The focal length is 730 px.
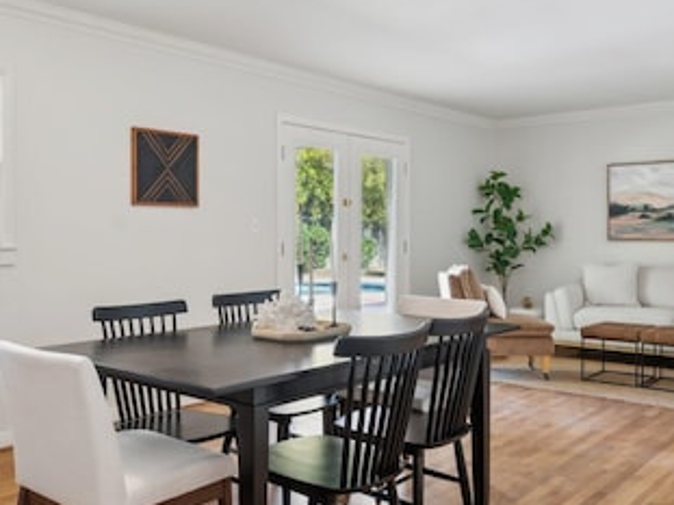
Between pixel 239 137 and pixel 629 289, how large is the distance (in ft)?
14.1

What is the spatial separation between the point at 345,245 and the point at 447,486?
318 centimetres

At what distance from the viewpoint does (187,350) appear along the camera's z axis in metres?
2.58

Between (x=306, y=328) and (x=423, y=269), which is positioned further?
(x=423, y=269)

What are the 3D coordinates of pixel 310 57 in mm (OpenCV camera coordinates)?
(-209, -1438, 5413)

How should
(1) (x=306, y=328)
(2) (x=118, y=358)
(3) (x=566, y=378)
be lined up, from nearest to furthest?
1. (2) (x=118, y=358)
2. (1) (x=306, y=328)
3. (3) (x=566, y=378)

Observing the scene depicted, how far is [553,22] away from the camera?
4.73m

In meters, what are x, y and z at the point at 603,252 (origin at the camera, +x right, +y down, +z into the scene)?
(2.66, -0.01, 8.11)

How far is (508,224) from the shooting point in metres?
8.25

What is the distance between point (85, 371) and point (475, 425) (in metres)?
1.95

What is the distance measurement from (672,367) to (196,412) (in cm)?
523

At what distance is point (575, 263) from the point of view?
8.25m

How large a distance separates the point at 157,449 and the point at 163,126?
9.62 feet

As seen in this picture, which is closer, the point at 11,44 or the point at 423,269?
the point at 11,44

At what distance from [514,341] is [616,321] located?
3.66ft

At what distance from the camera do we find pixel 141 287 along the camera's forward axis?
15.0 feet

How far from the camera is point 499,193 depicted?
8353 mm

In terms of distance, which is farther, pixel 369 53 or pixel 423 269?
pixel 423 269

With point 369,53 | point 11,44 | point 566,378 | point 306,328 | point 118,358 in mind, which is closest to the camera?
point 118,358

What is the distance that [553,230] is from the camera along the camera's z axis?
835 centimetres

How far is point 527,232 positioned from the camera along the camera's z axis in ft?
27.8

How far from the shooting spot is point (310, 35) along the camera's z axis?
15.8 ft

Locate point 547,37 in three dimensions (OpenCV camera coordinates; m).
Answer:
(1.34, -1.41, 5.08)
